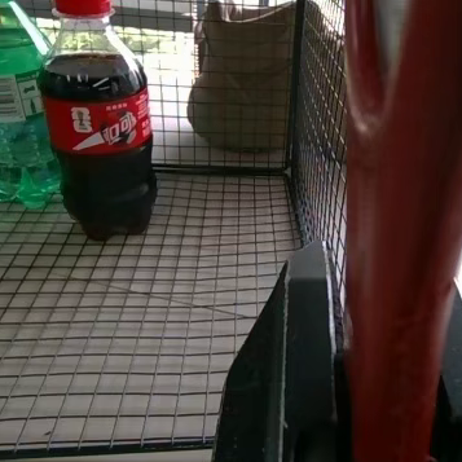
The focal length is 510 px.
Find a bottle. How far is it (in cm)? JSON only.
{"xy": [93, 80], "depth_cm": 27.7}
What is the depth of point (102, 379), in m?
0.238
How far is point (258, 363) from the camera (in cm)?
6.5
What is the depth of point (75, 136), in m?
0.284
